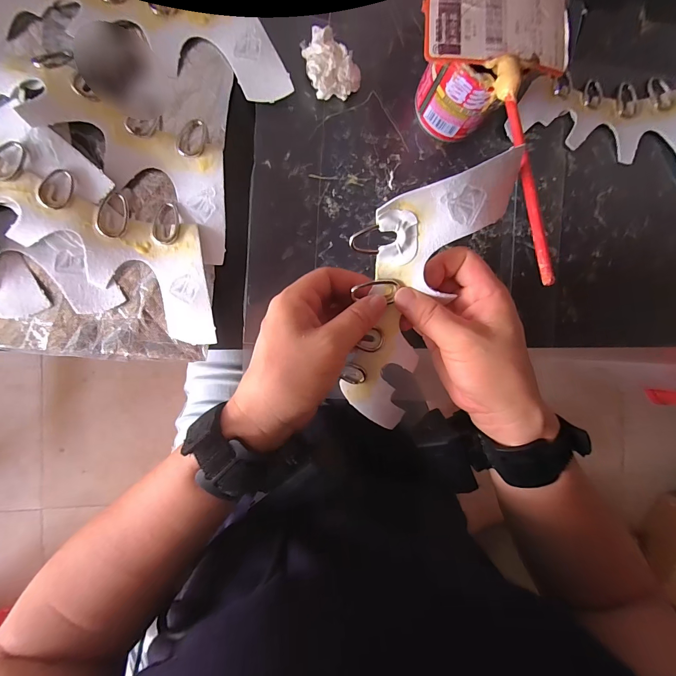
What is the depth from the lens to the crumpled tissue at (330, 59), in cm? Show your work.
Edges: (312, 26), (345, 100)
Actual span across the line of sight ≈ 6.5 cm
Apparent span = √((345 - 312)² + (100 - 26)²) = 81 px
Focal length ≈ 340 px
Distance = focal length × actual span / apparent span = 340 × 6.5 / 81 = 27.3 cm
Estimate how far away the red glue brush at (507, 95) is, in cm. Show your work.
Edges: (503, 55), (541, 282)
Actual span across the line of sight ≈ 13.6 cm
Apparent span = √((541 - 503)² + (282 - 55)²) = 230 px
Distance = focal length × actual span / apparent span = 340 × 13.6 / 230 = 20.1 cm
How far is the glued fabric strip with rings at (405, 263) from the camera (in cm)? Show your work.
Edges: (520, 147), (380, 426)
Actual span across the line of sight ≈ 21.3 cm
Apparent span = √((520 - 380)² + (426 - 147)²) = 312 px
Distance = focal length × actual span / apparent span = 340 × 21.3 / 312 = 23.2 cm
